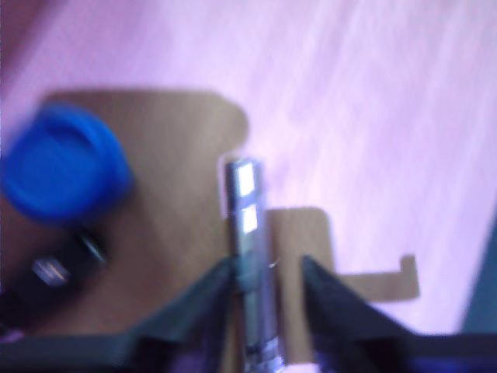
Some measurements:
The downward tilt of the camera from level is 83 deg.
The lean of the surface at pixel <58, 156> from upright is 88 deg.
